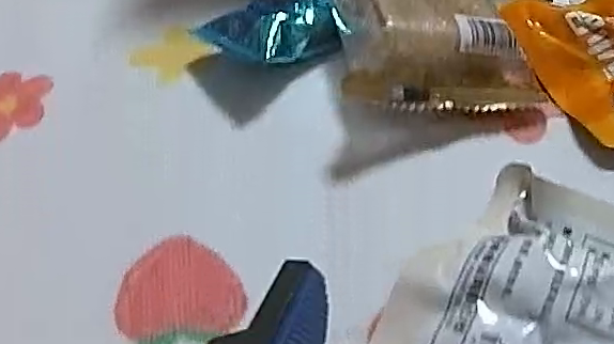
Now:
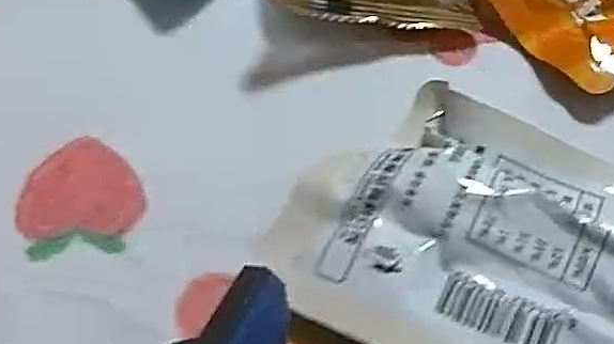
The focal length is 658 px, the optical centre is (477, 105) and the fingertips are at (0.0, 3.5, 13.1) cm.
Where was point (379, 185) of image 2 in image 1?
[479, 275]
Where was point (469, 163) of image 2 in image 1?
[561, 247]
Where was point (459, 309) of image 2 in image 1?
out of view
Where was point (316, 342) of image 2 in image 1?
out of view
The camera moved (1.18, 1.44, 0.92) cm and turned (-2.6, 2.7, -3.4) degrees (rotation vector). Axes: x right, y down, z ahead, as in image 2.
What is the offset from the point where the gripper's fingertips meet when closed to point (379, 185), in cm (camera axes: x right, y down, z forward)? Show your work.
Same point in image 1: (479, 275)
Lens distortion: small
Without the rotation = (479, 275) rotated by (2.6, -2.7, 3.4) degrees = (439, 243)
Parallax in x = 439 - 379 = 60 px
Pixels from centre = 439 - 477 = -38 px
Depth = (focal length · move right - pixels from centre · move ahead) / parallax = (658 · 1.18 - (-38) · 0.92) / 60 = (776.44 - (-34.96)) / 60 = 811.4 / 60 = 13.5 cm
Right of the camera = (x - centre x) · depth / focal length = (379 - 477) · 13.5 / 658 = -2.0 cm
Down from the camera = (y - centre y) · depth / focal length = (185 - 105) · 13.5 / 658 = 1.6 cm
From the fingertips = (right, down, depth) - fingertips = (-2.0, 1.6, 13.5) - (0.0, 3.5, 13.1) = (-2.0, -1.9, 0.4) cm
Is that point where the fingertips would close? maybe
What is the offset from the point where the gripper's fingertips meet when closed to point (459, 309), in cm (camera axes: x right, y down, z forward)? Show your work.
Same point in image 1: out of view, so can't triangulate
Depth ≈ 12.3 cm
Right of the camera = (x - centre x) · depth / focal length = (459 - 477) · 12.3 / 658 = -0.3 cm
Down from the camera = (y - centre y) · depth / focal length = (309 - 105) · 12.3 / 658 = 3.8 cm
From the fingertips = (right, down, depth) - fingertips = (-0.3, 3.8, 12.3) - (0.0, 3.5, 13.1) = (-0.3, 0.3, -0.8) cm
Is that point where the fingertips would close? yes
